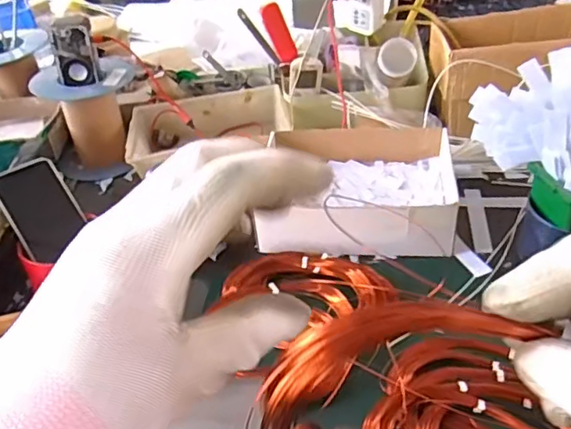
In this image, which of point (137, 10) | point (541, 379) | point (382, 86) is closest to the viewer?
point (541, 379)

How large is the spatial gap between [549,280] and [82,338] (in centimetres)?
14.9

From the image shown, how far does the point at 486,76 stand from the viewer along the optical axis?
81.0 cm

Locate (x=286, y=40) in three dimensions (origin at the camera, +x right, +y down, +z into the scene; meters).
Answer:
(0.002, -0.290, 0.949)

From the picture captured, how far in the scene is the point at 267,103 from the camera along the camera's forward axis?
0.984 meters

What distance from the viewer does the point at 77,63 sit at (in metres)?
0.851

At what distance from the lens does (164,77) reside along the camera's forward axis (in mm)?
991

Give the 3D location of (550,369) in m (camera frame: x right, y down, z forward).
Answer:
(0.083, 0.049, 0.179)

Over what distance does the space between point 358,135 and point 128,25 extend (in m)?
0.848

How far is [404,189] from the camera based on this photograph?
2.446 feet

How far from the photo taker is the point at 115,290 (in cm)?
19.2

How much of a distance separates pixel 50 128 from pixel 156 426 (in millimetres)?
821

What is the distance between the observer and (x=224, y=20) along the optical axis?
1.134 m

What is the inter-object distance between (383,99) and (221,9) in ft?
1.415

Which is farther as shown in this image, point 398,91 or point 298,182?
point 398,91

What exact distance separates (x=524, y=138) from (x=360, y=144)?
260 millimetres

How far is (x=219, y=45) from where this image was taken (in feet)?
3.654

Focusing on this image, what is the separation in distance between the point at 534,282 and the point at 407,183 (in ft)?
1.935

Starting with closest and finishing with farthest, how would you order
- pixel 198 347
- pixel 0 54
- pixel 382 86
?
pixel 198 347, pixel 382 86, pixel 0 54

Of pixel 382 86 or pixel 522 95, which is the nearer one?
pixel 522 95

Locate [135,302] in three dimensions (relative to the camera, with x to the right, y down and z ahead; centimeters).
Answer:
(-5.1, 3.0, 19.3)

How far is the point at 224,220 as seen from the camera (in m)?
0.205

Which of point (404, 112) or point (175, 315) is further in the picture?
point (404, 112)
